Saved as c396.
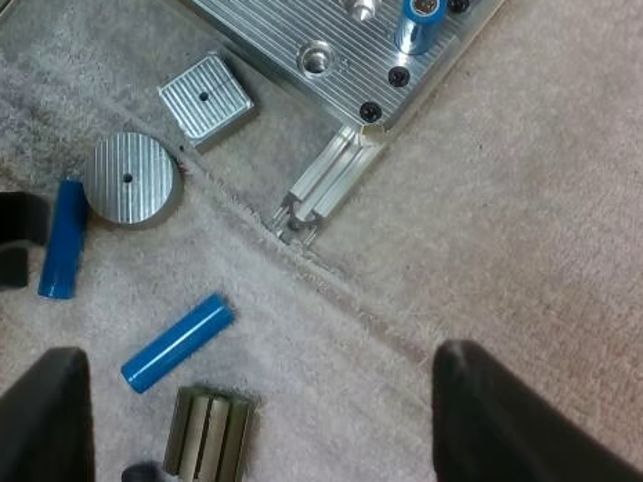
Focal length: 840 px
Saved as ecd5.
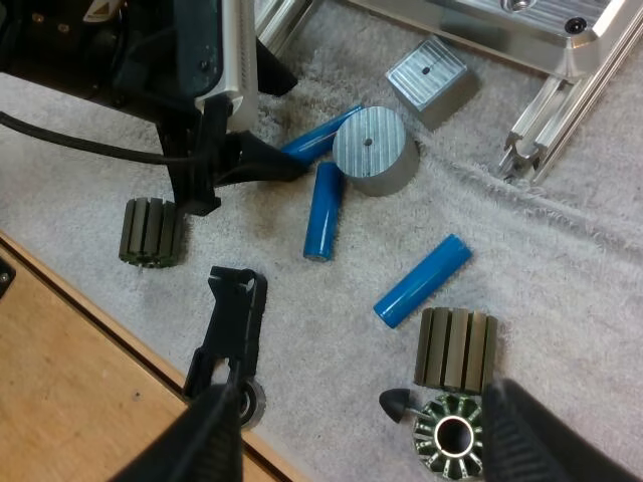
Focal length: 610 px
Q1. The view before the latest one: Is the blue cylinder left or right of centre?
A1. left

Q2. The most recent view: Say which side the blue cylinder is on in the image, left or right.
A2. right

